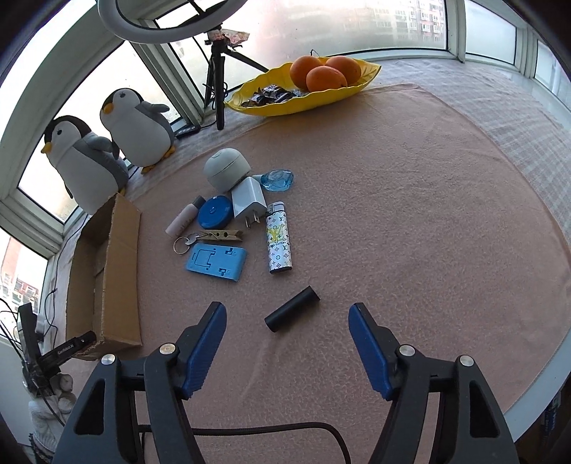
Prompt: how wide the patterned lighter at pixel <279, 243> is in cm?
Response: 2.3

Prompt: Report the depth value at the white charger at pixel <248, 201>. Report lengths in cm.
Response: 23.3

Prompt: Compute the depth of the yellow leaf tray at pixel <363, 80> in camera coordinates. Report lengths in cm.
Response: 29.8

Prompt: For the patterned lighter at pixel <279, 243> and the black cylinder at pixel <292, 308>, whose distance to the camera is larger?
Response: patterned lighter

Prompt: closest to cam between the tripod at pixel <217, 89> and the blue round tape at pixel <213, 212>?
Response: blue round tape

Prompt: How far apart, point to point, are the blue plastic stand at pixel <216, 262> and the black cylinder at pixel <292, 308> in cm?
Response: 10.5

